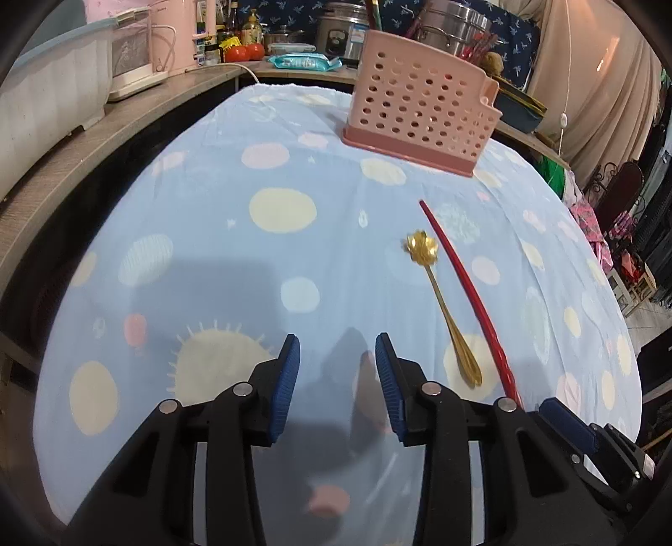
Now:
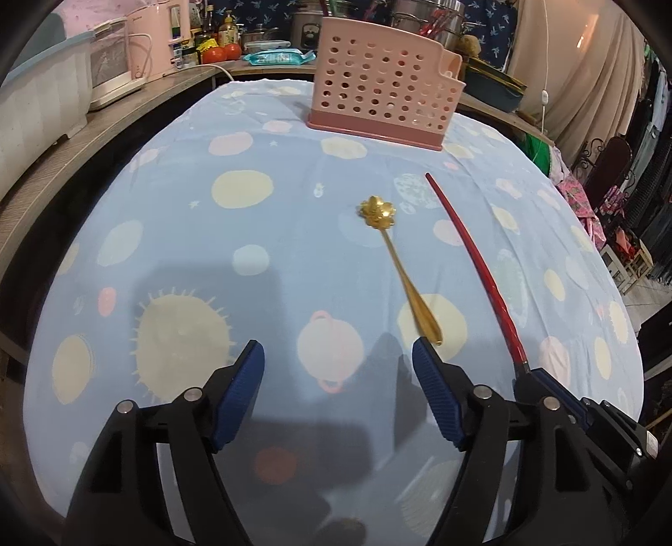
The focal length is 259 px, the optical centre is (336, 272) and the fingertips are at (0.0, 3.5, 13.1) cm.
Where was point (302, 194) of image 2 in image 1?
[344, 221]
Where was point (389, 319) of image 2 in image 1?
[436, 362]
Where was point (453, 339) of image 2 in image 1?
[489, 379]
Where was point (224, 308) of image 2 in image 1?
[274, 347]
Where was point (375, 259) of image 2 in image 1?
[421, 299]
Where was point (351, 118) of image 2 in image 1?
[388, 138]
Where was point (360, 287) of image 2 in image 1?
[409, 328]
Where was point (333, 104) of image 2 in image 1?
[372, 123]
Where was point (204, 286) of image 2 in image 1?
[248, 321]
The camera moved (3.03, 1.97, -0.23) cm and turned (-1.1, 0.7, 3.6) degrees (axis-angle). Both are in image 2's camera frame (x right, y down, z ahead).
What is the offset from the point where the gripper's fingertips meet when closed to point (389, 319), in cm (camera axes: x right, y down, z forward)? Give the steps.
In image 1: (436, 362)
Lens distortion: too large to triangulate
Depth by eye: about 14.5 cm
Right of the camera = (x - centre x) * depth / focal length = (389 - 336) * 14.5 / 259 = 3.0 cm
Down from the camera = (y - centre y) * depth / focal length = (319 - 272) * 14.5 / 259 = 2.6 cm
From the fingertips = (right, down, depth) - fingertips = (3.0, 2.6, 14.5) - (0.0, 3.5, 13.1) = (3.0, -0.9, 1.4) cm
Between the fingers? no
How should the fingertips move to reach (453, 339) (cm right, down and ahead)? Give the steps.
In image 1: (489, 379)
Lens distortion: too large to triangulate
Depth by eye: about 14.1 cm
Right of the camera: about 7.0 cm
Down from the camera: about 4.1 cm
From the fingertips = (right, down, depth) - fingertips = (7.0, 4.1, 14.1) - (0.0, 3.5, 13.1) = (7.0, 0.6, 1.0) cm
Between the fingers? no
